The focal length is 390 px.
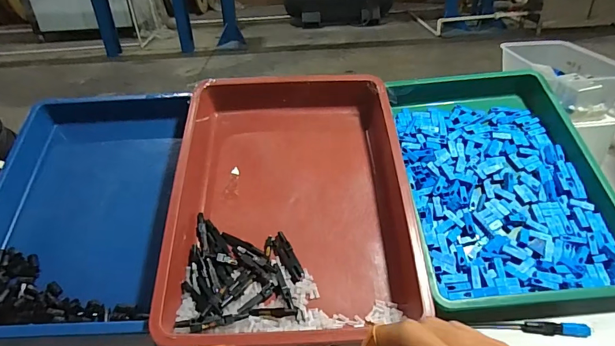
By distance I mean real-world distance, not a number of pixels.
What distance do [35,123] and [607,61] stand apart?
2.690 ft

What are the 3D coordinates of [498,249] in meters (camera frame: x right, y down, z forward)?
(0.215, 0.086, 0.448)

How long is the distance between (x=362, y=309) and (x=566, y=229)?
258 millimetres

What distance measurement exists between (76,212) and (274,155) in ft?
0.856

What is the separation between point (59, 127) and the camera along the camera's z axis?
1.852 feet

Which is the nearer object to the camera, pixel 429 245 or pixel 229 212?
pixel 429 245

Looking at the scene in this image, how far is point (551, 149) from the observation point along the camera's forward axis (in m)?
0.520

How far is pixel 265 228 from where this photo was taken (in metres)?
0.474

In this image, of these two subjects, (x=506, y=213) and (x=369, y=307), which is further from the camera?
(x=506, y=213)

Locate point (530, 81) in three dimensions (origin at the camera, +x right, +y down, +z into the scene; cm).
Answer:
(31.6, -13.0, 55.9)

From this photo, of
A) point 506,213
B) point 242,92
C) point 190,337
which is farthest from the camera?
point 242,92

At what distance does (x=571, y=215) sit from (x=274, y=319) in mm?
366

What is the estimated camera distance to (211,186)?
1.654 feet

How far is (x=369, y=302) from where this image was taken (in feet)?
1.389

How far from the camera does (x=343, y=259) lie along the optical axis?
0.453 m

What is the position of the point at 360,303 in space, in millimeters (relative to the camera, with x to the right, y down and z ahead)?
(56, 138, 423)

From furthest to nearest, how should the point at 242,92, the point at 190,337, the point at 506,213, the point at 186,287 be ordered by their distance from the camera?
the point at 242,92 → the point at 506,213 → the point at 186,287 → the point at 190,337

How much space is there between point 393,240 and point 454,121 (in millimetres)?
206

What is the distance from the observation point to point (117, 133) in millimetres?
555

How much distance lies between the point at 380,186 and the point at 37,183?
0.448 m

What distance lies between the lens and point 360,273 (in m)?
0.443

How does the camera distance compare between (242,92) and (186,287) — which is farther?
(242,92)

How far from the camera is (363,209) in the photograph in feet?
1.595
